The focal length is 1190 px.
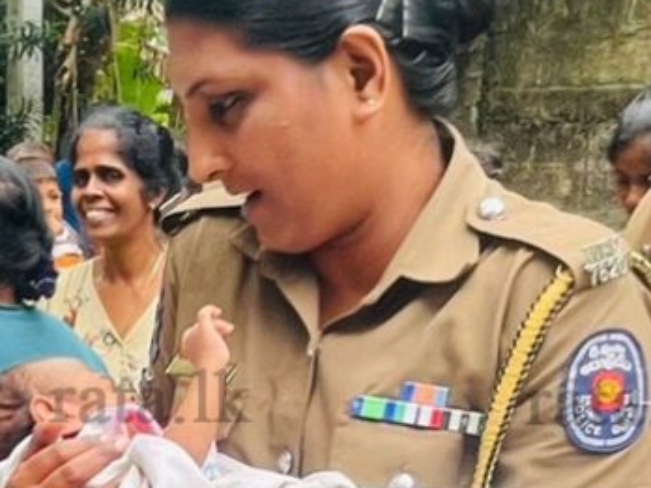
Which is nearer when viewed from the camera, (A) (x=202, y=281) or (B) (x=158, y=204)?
(A) (x=202, y=281)

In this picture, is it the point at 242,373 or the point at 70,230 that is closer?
the point at 242,373

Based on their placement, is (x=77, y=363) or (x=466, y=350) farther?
(x=77, y=363)

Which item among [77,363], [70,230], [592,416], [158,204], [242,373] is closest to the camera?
[592,416]

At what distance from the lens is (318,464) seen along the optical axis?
1311 millimetres

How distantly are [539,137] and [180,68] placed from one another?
175 inches

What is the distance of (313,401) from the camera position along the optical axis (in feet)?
4.38

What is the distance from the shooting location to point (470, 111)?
224 inches

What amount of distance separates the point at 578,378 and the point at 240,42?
1.60ft

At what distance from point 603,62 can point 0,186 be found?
3.59m

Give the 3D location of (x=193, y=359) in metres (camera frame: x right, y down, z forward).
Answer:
(-0.15, 0.13, 1.31)

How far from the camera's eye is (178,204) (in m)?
1.60

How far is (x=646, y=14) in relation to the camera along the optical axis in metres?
5.44

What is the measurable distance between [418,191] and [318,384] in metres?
0.25

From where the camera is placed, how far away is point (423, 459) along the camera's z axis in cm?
124

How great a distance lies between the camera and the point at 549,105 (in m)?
5.59

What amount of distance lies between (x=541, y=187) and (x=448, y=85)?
430cm

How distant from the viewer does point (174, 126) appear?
7.59m

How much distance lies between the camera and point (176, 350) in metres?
1.51

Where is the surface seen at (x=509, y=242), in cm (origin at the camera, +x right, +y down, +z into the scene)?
(19, 0, 128)

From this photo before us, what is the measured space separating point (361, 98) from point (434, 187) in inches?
5.9

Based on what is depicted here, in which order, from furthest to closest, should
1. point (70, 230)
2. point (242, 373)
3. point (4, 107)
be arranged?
point (4, 107), point (70, 230), point (242, 373)

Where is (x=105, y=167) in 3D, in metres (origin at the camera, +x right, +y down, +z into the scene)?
(-0.71, -0.25, 3.81)
